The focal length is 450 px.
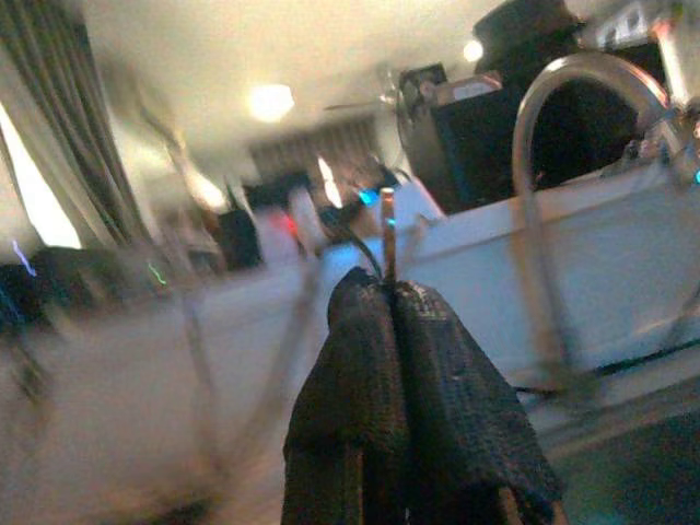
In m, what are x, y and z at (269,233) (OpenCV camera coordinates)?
(-0.101, -0.035, 0.535)

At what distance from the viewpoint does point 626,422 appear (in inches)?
17.53

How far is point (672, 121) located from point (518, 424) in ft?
0.967

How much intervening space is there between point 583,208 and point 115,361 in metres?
0.539

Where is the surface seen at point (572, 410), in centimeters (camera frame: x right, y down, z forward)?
(23.7, 16.0, 47.4)

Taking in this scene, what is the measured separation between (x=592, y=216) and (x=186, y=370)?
0.493m

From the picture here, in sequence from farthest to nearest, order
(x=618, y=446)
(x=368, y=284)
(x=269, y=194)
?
(x=269, y=194)
(x=618, y=446)
(x=368, y=284)

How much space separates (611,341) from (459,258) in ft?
0.729

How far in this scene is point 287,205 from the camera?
1.728 ft

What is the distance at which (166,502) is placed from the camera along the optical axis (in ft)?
1.530

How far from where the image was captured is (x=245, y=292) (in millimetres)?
468

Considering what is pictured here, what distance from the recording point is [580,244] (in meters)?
0.519

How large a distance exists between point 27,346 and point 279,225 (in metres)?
0.289

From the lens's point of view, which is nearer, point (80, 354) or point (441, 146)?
point (80, 354)

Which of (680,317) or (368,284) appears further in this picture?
(680,317)

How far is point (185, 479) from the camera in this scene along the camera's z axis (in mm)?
469

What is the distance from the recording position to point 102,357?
456mm

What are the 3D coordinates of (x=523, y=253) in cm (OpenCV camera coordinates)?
(19.3, -1.1, 50.0)

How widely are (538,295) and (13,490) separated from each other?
0.594 meters

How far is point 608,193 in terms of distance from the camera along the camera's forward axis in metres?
0.501

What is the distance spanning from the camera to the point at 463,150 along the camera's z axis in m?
0.608

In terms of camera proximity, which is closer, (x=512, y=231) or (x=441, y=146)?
(x=512, y=231)

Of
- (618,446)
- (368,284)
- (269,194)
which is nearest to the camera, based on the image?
(368,284)
